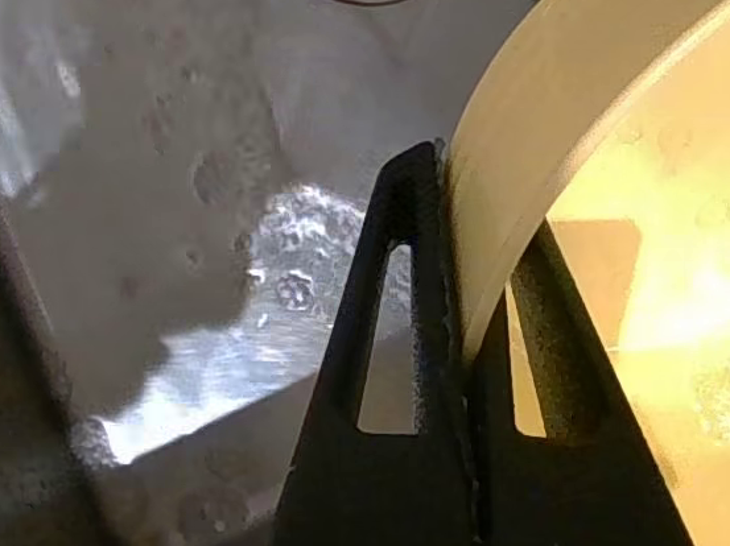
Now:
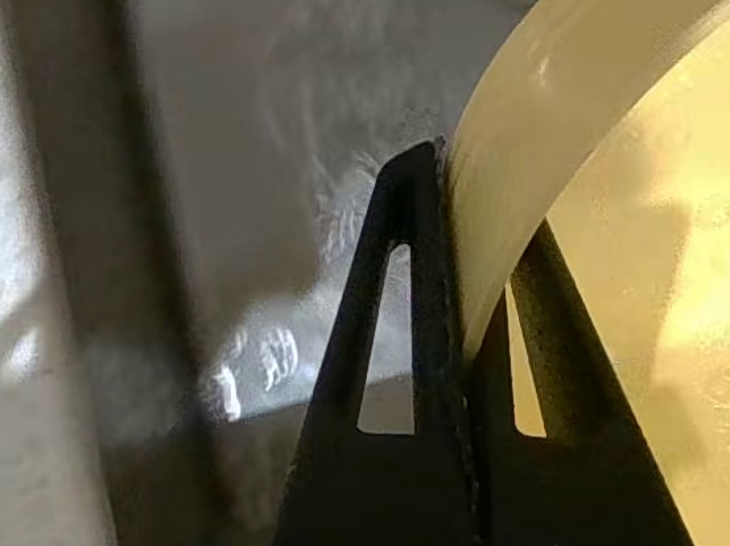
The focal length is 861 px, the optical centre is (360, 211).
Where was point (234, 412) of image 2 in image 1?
[123, 453]
